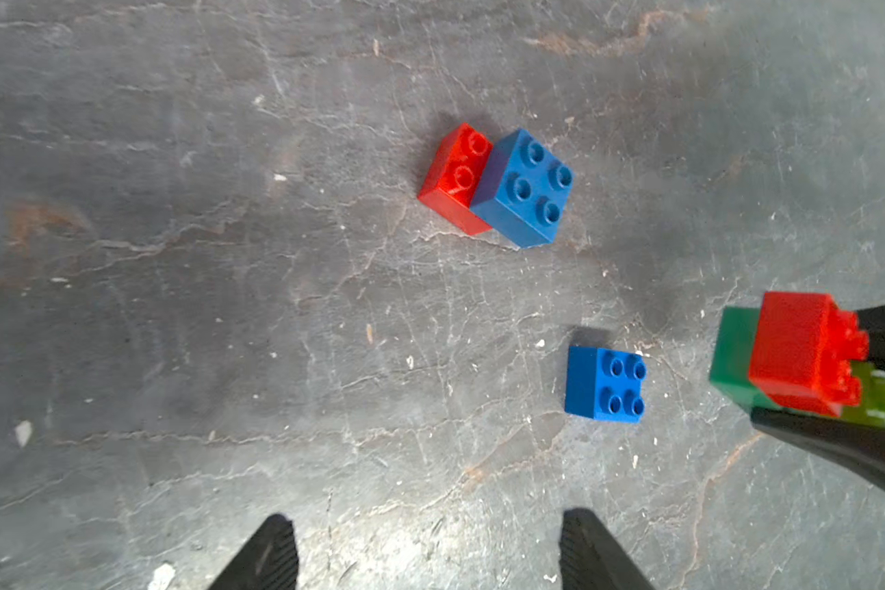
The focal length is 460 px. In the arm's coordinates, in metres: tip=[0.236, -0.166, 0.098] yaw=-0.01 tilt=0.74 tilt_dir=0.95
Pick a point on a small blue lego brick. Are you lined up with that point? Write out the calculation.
Small blue lego brick: at (523, 191)
Where the gripper would land if it went straight down: (314, 452)
Offset right in the image: about 0.067 m
Offset up in the image: about 0.093 m
Image right, in the arm's axes = (cos(yaw), sin(yaw)) = (cos(-0.01), sin(-0.01)) = (1.000, -0.010)
Image up, in the arm's axes = (-sin(yaw), cos(yaw)) = (0.010, 1.000)
Move = offset right * image right + offset up * image up = 0.067 * (1.000, -0.010) + 0.093 * (0.010, 1.000) = (0.068, 0.092) m
New position = tip + move = (0.236, -0.166) + (0.068, 0.092) = (0.304, -0.074) m
Distance to move = sqrt(0.068^2 + 0.092^2) = 0.114 m
Lined up (within 0.02 m)? 0.114 >= 0.02, so no
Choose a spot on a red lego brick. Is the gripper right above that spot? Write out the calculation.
Red lego brick: at (810, 339)
Where the gripper would land if it went straight down: (314, 452)
Offset right in the image: about 0.139 m
Offset up in the image: about 0.039 m
Image right, in the arm's axes = (cos(yaw), sin(yaw)) = (cos(-0.01), sin(-0.01)) = (1.000, -0.010)
Image up, in the arm's axes = (-sin(yaw), cos(yaw)) = (0.010, 1.000)
Move = offset right * image right + offset up * image up = 0.139 * (1.000, -0.010) + 0.039 * (0.010, 1.000) = (0.139, 0.038) m
New position = tip + move = (0.236, -0.166) + (0.139, 0.038) = (0.375, -0.128) m
Distance to move = sqrt(0.139^2 + 0.038^2) = 0.144 m
Lined up (within 0.02 m)? 0.144 >= 0.02, so no
